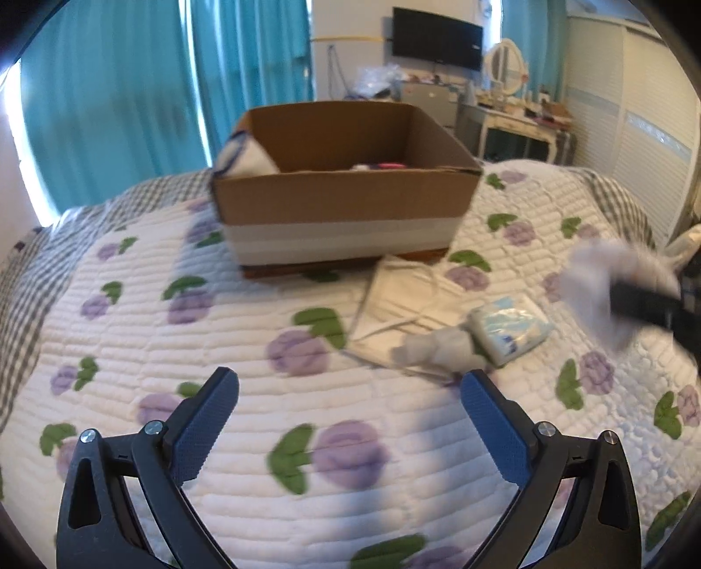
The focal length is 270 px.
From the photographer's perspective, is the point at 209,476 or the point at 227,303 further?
the point at 227,303

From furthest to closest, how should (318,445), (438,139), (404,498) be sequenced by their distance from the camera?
1. (438,139)
2. (318,445)
3. (404,498)

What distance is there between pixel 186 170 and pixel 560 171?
1.99m

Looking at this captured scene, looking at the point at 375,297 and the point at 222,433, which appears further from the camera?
the point at 375,297

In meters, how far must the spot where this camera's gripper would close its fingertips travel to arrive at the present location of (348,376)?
0.06

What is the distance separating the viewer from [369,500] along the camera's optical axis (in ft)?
0.40

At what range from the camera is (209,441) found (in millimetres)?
76

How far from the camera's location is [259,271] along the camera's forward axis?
0.24m

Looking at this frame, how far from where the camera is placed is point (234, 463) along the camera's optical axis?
13.8cm

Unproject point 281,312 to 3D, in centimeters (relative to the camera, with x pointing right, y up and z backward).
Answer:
(-5.6, -1.5, -22.4)

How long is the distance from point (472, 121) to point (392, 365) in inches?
81.63

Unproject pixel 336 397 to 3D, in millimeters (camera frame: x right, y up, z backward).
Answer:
(-7, -70, -175)

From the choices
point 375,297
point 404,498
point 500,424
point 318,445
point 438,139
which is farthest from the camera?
point 438,139

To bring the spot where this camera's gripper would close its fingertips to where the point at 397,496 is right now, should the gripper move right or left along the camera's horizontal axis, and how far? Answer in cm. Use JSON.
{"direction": "right", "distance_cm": 2.9}

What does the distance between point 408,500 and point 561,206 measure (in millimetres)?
403

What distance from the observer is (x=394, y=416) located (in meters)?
0.16

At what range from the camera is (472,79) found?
1448 millimetres

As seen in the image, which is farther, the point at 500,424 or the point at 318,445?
the point at 318,445

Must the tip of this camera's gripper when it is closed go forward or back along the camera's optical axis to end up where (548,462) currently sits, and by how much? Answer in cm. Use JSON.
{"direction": "back", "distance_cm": 8.3}

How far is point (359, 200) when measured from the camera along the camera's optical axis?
0.19 metres

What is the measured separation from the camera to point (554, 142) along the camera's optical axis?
1.40 m

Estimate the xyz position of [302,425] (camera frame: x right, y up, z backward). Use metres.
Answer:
(-0.029, -0.085, -0.160)

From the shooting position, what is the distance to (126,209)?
0.35 meters

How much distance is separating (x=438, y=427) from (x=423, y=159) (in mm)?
289

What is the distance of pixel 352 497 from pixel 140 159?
5.340 ft

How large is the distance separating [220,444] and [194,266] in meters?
0.19

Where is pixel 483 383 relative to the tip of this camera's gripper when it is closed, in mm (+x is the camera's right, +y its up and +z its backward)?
(53, 0, 39)
